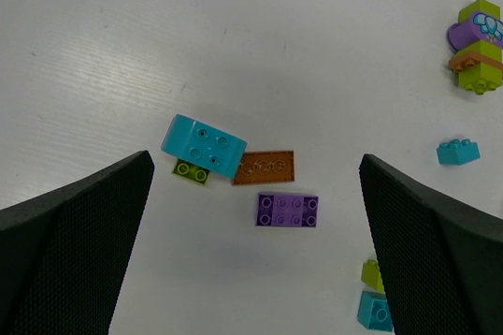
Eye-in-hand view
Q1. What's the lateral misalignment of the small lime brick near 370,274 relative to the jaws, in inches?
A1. Right: 4.5 inches.

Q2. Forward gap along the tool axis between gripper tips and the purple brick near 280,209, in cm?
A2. Approx. 7.5 centimeters.

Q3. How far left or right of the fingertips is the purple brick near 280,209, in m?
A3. Right: 0.016 meters.

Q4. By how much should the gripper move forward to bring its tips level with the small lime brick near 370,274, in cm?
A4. Approx. 3.6 centimeters.

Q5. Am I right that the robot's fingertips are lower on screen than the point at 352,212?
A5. No.

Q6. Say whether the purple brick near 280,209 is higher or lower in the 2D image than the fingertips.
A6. Lower.

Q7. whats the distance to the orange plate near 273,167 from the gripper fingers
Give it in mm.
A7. Approx. 217 millimeters.

